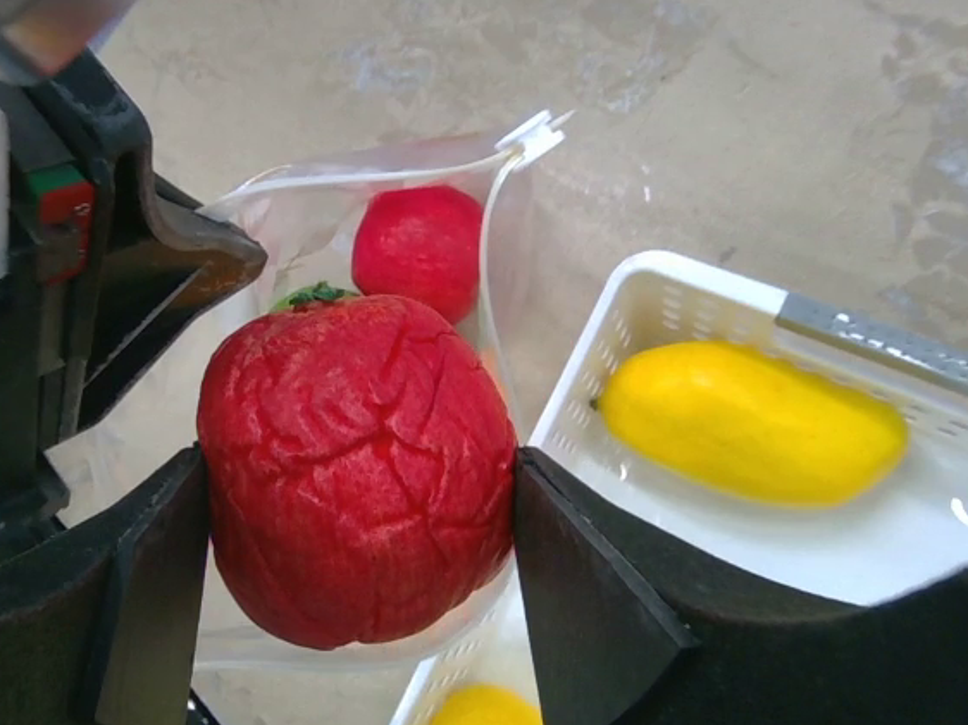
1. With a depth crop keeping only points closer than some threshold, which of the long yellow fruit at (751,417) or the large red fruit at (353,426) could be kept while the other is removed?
the large red fruit
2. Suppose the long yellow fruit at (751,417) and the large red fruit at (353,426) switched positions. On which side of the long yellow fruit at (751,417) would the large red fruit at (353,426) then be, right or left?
right
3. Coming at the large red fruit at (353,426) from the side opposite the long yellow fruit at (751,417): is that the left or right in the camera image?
left
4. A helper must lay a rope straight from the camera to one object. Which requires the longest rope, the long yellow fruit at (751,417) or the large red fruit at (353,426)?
the long yellow fruit
